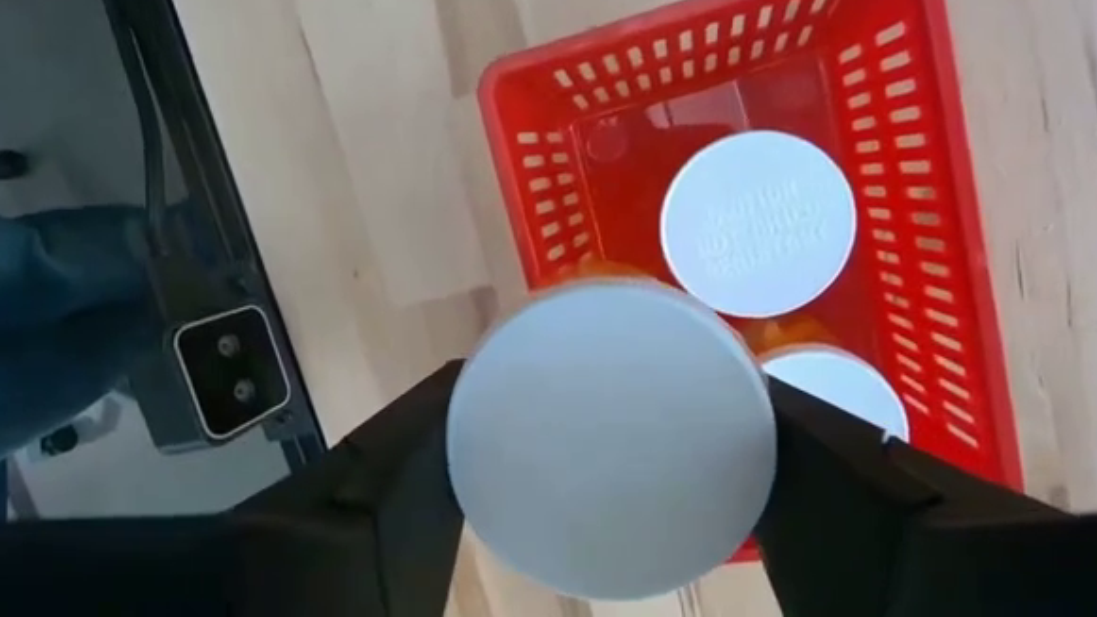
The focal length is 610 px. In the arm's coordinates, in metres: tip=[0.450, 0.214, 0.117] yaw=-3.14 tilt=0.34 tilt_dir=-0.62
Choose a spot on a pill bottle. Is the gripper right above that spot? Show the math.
Pill bottle: at (614, 438)
Spot straight below the gripper: (602, 383)
Offset right in the picture ≈ 0.006 m
Offset up in the picture ≈ 0.002 m
Picture right, in the arm's axes = (cos(yaw), sin(yaw)) = (cos(-3.14), sin(-3.14)) = (-1.000, -0.002)
Picture up, in the arm's axes = (-sin(yaw), cos(yaw)) = (0.002, -1.000)
Move = offset right · picture right + offset up · picture up = 0.006 · (-1.000, -0.002) + 0.002 · (0.002, -1.000) = (-0.006, -0.002) m
Target = tip + move = (0.450, 0.214) + (-0.006, -0.002) = (0.444, 0.212) m
Length of the move = √((-0.006)² + (-0.002)²) = 0.006 m
Lined up (within 0.02 m)? 0.006 < 0.02, so yes
